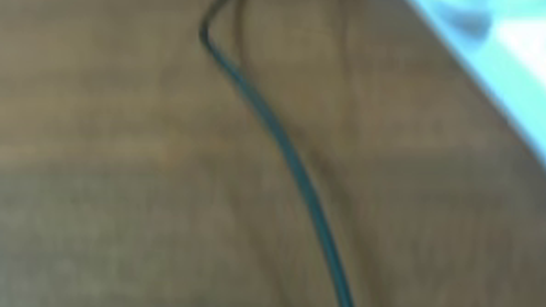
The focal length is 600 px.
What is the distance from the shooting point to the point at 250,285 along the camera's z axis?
0.198 m

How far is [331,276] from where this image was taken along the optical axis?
0.203 m

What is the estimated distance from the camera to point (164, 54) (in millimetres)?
276

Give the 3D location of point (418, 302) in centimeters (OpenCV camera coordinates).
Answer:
(4.4, 4.7, 19.8)

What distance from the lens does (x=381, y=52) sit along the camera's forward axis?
0.913 ft

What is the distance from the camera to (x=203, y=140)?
240mm

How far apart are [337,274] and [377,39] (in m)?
0.125

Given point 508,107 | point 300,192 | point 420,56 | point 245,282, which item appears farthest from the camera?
point 420,56

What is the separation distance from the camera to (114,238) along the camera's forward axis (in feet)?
0.683

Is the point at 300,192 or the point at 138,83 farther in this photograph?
the point at 138,83

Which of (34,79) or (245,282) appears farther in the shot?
(34,79)

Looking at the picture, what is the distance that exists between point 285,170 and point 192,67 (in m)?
0.073

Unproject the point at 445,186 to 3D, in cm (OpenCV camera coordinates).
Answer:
(6.0, 1.2, 23.0)

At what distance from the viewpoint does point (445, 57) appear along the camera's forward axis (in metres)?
0.276

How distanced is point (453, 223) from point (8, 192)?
0.536 ft

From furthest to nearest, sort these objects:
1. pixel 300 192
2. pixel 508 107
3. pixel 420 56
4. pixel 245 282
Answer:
pixel 420 56 > pixel 508 107 > pixel 300 192 > pixel 245 282

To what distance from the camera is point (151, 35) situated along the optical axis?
0.285 metres

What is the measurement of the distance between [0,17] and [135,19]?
7.3cm

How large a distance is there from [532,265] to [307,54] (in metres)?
0.125

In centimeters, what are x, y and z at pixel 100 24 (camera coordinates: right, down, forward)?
(-8.6, -6.5, 29.0)

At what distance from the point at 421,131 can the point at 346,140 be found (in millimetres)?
29

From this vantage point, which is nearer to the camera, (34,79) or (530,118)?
(530,118)

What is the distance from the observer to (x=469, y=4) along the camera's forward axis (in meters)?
0.243
